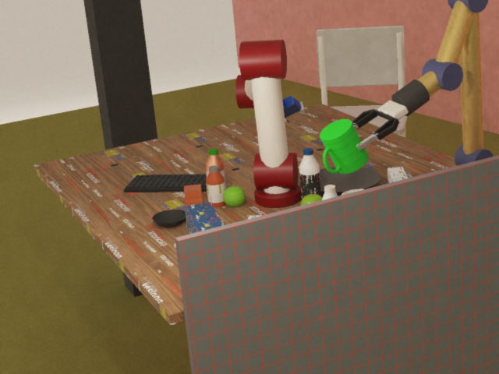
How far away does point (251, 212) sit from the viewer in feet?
9.213

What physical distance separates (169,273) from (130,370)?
112.3 cm

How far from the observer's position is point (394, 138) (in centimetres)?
335.2

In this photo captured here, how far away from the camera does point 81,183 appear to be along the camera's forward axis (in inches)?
125.52

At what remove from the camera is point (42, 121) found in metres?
6.826

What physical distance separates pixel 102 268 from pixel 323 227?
2342mm

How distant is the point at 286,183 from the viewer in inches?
110.58

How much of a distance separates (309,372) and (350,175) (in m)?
0.909

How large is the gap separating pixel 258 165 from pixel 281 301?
722mm

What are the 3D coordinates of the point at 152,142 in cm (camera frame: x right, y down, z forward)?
(-35.7, -16.2, 355.4)

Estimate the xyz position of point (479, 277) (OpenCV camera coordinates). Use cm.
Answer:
(57.3, 22.6, 240.3)

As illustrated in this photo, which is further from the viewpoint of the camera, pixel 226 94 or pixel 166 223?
pixel 226 94

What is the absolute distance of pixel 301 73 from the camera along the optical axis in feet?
23.570

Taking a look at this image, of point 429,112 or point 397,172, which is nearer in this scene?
point 397,172

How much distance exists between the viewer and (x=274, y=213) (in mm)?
2111

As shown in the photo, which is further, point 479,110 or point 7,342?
point 7,342

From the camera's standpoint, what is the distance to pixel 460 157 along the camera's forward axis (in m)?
2.706

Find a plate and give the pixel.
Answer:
(349, 180)

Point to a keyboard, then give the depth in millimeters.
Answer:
(165,183), 3062 millimeters
